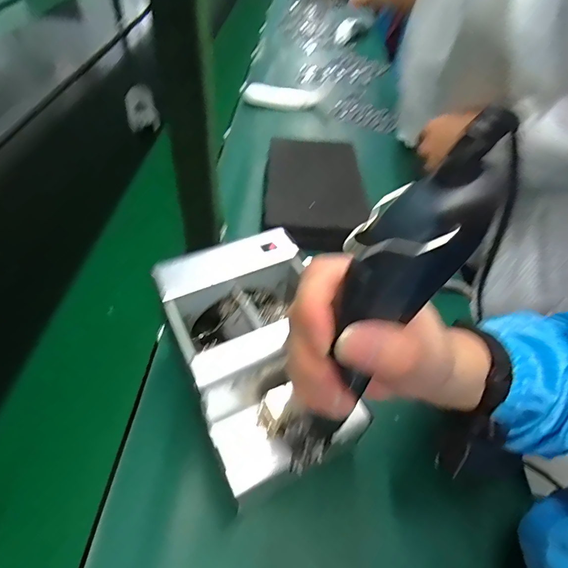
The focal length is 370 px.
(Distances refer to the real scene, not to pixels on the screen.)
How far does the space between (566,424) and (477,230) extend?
9.90 inches

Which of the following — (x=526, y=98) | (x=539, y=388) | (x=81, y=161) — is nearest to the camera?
(x=539, y=388)

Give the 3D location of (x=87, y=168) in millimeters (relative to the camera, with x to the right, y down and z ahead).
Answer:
(-291, -172, 552)

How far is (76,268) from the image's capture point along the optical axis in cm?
54.9

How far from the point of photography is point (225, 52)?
72.15 inches

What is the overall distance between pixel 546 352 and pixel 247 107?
0.765 meters

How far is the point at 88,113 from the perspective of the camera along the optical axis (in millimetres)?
527

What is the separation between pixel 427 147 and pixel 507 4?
16.9 centimetres

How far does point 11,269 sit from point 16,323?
0.248 ft

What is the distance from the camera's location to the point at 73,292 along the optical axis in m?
0.532

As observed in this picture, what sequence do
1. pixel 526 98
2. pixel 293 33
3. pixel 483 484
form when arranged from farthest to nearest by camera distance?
pixel 293 33
pixel 526 98
pixel 483 484

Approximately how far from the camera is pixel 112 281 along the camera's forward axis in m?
0.561

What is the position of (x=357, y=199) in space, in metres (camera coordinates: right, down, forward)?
(0.115, -0.133, 0.590)

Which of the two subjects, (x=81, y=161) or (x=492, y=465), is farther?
(x=81, y=161)

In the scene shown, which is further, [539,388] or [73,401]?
[73,401]

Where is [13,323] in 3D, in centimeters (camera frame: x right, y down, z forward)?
(-35.4, 5.1, 48.5)

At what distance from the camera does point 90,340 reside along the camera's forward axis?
52.7cm

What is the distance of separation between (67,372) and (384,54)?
51.70 inches

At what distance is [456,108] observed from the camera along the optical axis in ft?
2.143

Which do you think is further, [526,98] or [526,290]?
[526,290]

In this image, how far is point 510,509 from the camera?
0.335 metres

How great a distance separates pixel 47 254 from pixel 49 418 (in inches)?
8.98

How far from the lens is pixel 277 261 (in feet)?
1.093
